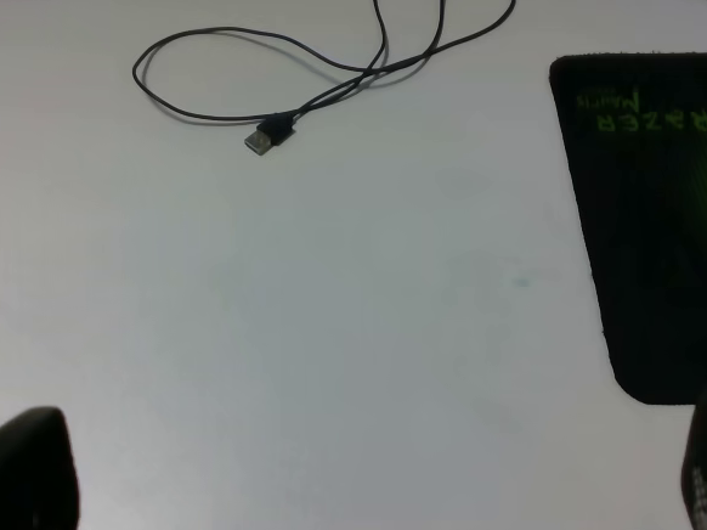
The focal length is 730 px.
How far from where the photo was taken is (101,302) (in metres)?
0.40

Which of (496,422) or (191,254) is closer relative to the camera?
(496,422)

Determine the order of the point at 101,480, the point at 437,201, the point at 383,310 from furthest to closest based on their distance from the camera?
the point at 437,201, the point at 383,310, the point at 101,480

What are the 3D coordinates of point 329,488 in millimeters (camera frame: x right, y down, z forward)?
(-11, 105, 347)

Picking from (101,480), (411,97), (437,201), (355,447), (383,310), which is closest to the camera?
(101,480)

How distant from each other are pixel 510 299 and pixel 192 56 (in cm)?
26.7

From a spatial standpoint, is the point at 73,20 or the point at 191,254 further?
the point at 73,20

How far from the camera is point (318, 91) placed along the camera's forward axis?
18.99 inches

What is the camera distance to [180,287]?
40.3 cm

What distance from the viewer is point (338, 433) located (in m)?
0.36

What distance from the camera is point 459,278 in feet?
1.34

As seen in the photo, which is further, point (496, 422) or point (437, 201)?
point (437, 201)

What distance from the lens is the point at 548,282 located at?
1.342ft

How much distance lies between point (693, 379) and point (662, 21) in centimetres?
27.8

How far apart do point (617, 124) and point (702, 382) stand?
17.4 cm

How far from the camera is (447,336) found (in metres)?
0.39

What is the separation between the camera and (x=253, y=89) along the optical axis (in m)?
0.48

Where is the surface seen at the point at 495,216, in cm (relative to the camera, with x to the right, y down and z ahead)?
(8.3, -2.8, 43.2)

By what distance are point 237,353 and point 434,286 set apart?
0.11 m

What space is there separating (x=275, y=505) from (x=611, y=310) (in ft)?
0.67

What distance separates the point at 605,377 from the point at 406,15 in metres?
0.29

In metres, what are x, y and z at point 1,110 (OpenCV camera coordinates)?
(-0.221, -0.097, 0.468)

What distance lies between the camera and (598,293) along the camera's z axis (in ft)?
1.33
